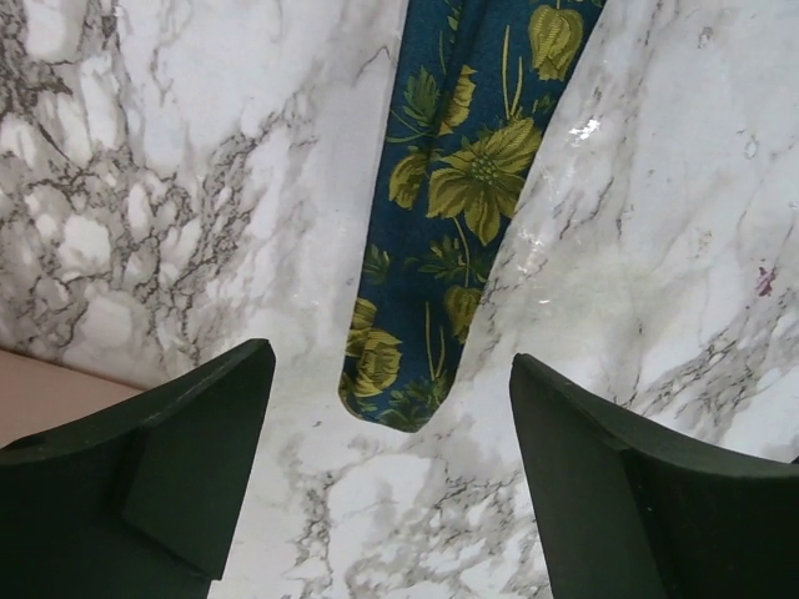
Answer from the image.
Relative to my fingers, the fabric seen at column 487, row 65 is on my right.
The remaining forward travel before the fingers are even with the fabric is 0.07 m.
